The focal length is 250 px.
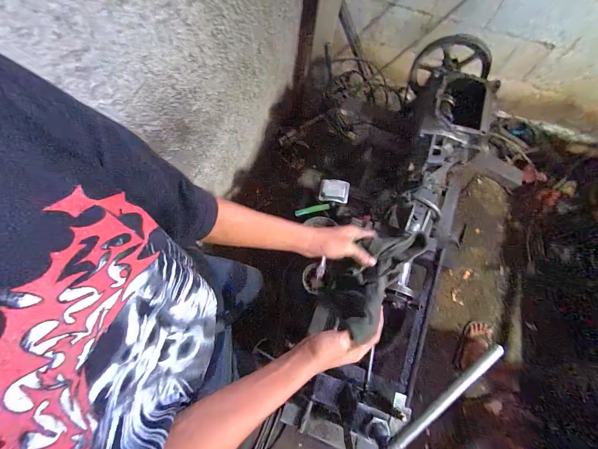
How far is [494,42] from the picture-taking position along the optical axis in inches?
48.43

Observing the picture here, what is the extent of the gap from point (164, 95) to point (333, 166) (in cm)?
91.7

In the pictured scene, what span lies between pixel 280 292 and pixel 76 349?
20.70 inches

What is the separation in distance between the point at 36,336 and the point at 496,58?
188.4cm

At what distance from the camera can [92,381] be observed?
0.223 meters

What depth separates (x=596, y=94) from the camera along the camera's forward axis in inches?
49.59

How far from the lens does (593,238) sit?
1285 millimetres

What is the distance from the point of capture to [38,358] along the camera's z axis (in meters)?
0.180

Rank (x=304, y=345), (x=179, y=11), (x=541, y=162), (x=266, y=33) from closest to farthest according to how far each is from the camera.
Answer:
(x=304, y=345) < (x=179, y=11) < (x=266, y=33) < (x=541, y=162)

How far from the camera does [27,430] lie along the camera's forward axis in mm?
163

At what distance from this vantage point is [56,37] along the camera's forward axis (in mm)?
446

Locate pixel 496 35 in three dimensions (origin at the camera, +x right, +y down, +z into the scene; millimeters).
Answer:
(940, -902, 1206)

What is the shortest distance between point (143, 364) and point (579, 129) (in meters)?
2.302

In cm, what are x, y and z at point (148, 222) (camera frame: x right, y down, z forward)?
(-17.0, -0.3, 28.7)

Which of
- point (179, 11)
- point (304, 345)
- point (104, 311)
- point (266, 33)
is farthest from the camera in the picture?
point (266, 33)

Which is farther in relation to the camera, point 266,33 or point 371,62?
point 371,62

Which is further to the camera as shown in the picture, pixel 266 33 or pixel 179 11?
pixel 266 33

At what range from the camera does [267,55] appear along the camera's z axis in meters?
1.132

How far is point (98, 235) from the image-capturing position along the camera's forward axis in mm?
215

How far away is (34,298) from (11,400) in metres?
0.061

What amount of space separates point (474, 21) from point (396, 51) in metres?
0.374

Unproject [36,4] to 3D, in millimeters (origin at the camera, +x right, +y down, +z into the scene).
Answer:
(-426, -357, 410)

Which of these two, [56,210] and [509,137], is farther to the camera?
[509,137]
